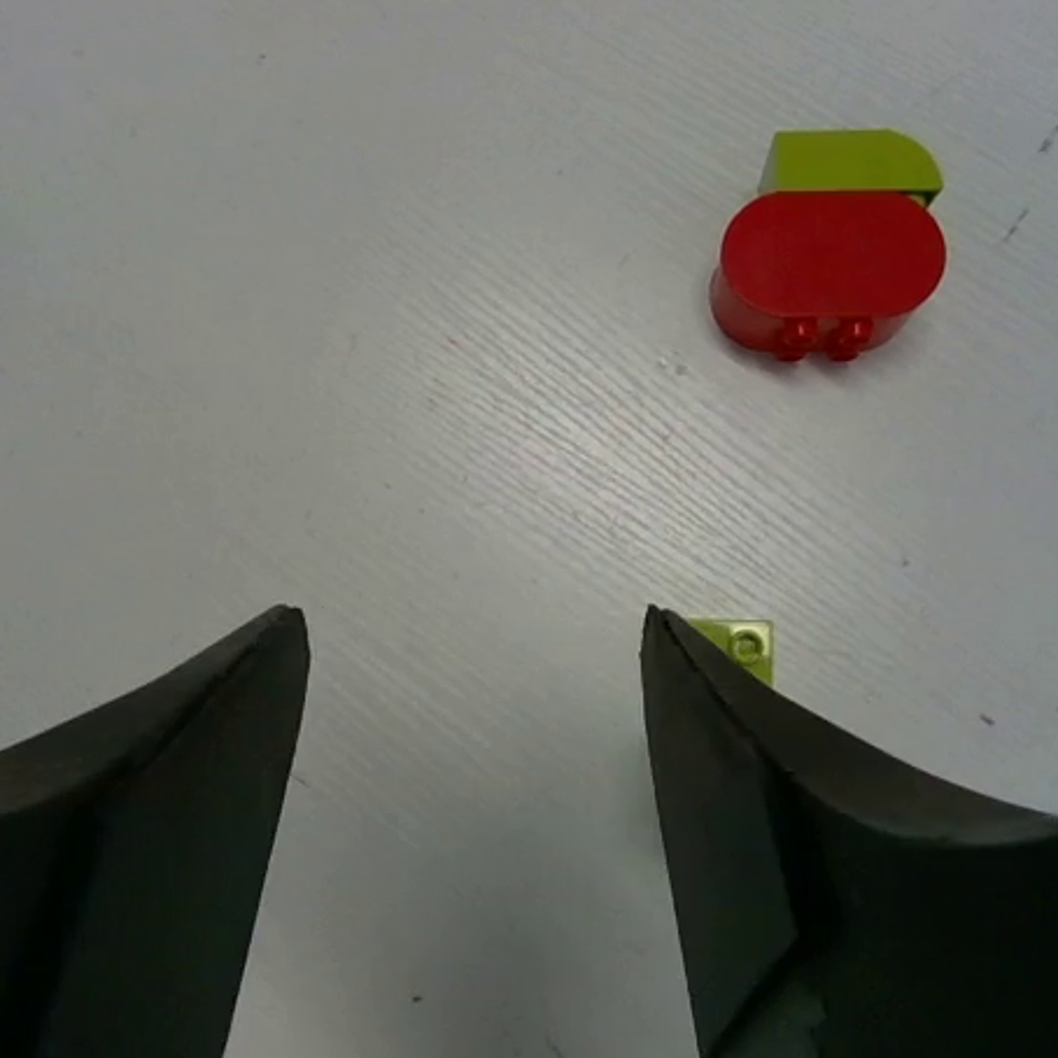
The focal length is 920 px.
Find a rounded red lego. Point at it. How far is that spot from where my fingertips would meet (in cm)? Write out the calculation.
Where the fingertips would meet: pixel (472, 630), depth: about 14.9 cm
Rounded red lego: pixel (823, 271), depth: about 26.1 cm
Forward = object depth - fingertip depth = 26.1 - 14.9 = 11.2 cm
Right of the fingertips: about 9.6 cm
Down from the fingertips: about -9.1 cm
Straight-line distance = sqrt(forward^2 + right^2 + down^2) = sqrt(11.2^2 + 9.6^2 + (-9.1)^2) = 17.3 cm
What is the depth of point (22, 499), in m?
0.311
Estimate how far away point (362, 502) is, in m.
0.299
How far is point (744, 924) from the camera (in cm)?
9.1
